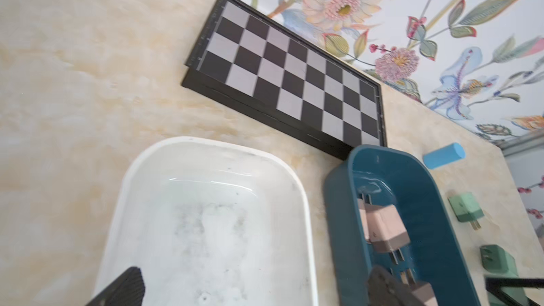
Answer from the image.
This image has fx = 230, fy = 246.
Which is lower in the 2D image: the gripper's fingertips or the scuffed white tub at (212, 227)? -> the gripper's fingertips
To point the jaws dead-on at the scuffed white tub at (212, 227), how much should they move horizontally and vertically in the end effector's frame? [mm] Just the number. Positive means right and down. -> (-46, 89)
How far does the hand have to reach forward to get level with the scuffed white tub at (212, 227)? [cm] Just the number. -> 12
